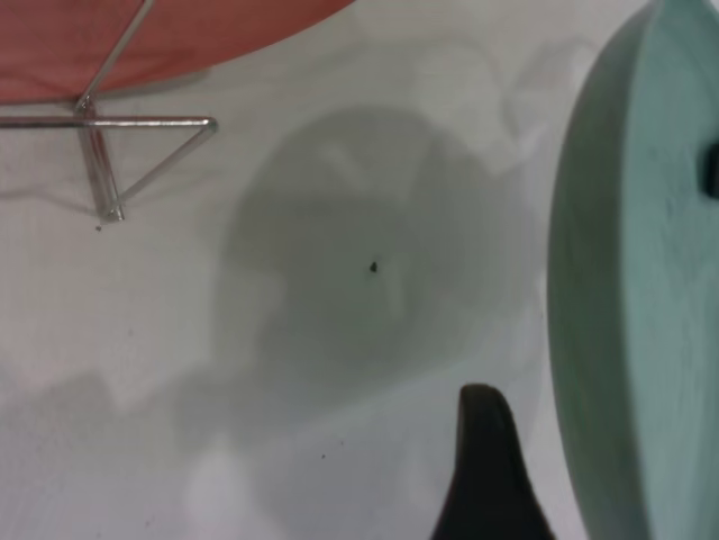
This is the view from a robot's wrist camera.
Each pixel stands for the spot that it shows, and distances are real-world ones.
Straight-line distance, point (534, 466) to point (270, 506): 12.3 cm.
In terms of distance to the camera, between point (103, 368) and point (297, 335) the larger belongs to point (297, 335).
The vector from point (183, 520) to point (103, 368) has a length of 4.9 cm.
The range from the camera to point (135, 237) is 19.5 cm.
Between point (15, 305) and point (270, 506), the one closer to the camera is point (15, 305).
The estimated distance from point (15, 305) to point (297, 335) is 8.2 cm.
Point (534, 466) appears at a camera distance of 28.6 cm.
